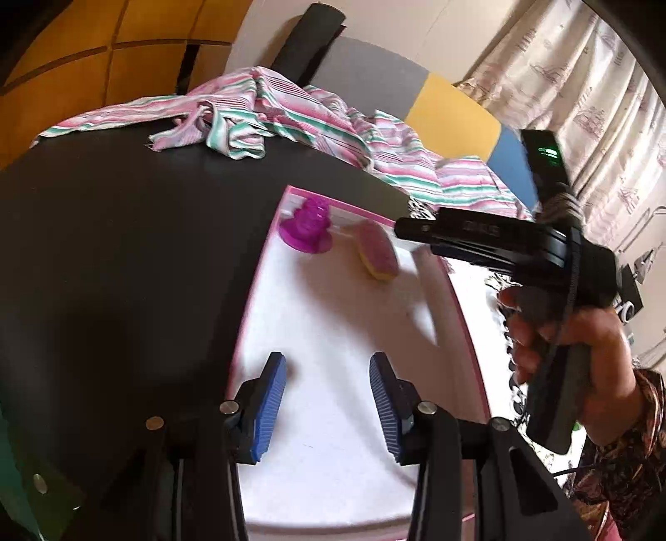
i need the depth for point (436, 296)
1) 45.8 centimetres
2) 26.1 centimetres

2)

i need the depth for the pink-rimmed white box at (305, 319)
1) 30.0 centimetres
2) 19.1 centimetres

2)

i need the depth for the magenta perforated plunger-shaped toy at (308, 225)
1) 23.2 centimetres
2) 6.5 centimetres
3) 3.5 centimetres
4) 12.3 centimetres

1)

